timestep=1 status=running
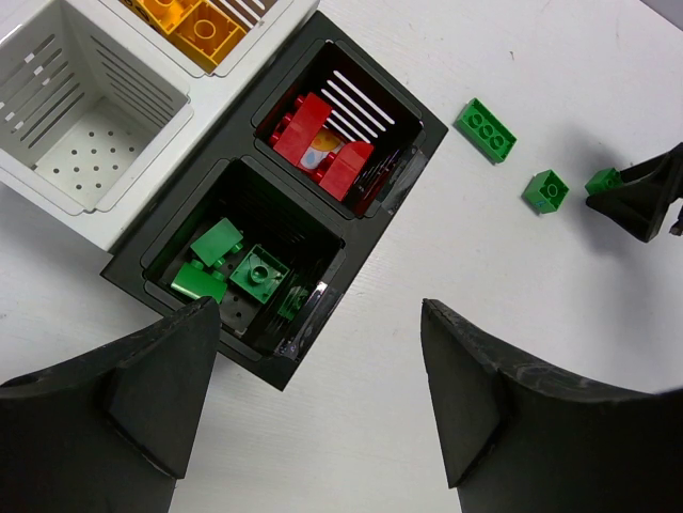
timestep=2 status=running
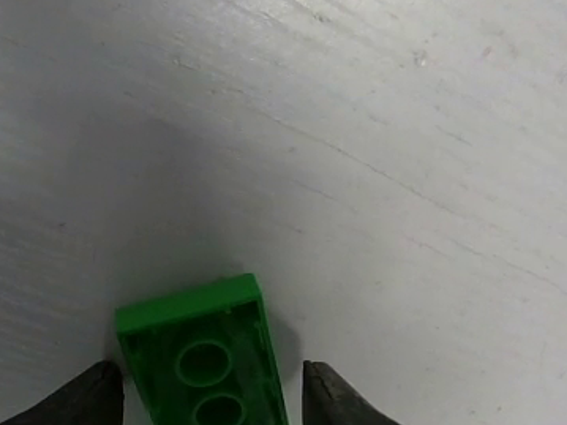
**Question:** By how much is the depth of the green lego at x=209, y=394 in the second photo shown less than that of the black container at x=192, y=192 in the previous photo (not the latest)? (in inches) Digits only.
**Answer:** 2.5

